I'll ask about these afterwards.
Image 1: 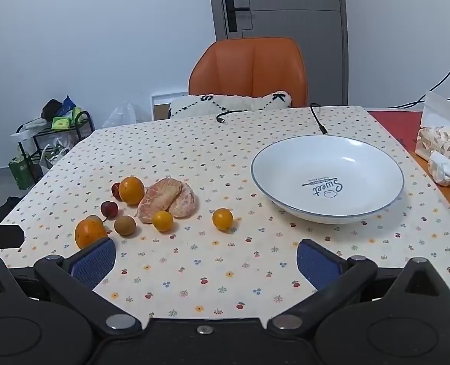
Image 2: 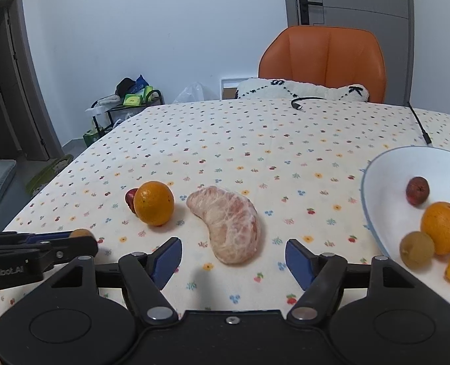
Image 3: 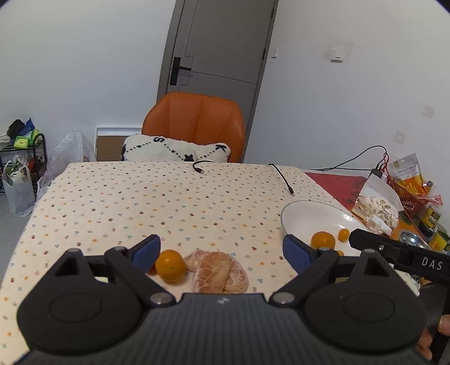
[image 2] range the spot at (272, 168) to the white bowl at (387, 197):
13.1 cm.
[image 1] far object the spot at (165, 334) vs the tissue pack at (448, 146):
The tissue pack at (448, 146).
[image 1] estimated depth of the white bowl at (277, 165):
41.4 cm.
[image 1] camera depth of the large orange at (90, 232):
29.5 cm.
